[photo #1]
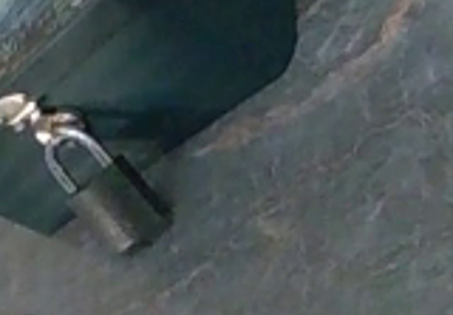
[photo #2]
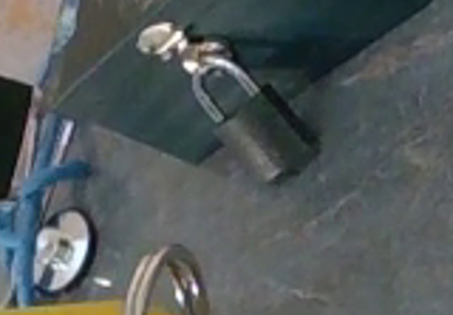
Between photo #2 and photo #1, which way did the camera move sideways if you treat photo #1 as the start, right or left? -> Left
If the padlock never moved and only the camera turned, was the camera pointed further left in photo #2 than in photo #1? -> Yes
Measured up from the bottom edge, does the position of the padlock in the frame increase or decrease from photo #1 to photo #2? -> Increase
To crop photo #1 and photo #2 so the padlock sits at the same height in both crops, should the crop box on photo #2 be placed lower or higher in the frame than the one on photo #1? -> Higher
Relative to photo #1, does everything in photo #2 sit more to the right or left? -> Right
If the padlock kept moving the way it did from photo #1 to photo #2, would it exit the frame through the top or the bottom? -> The top
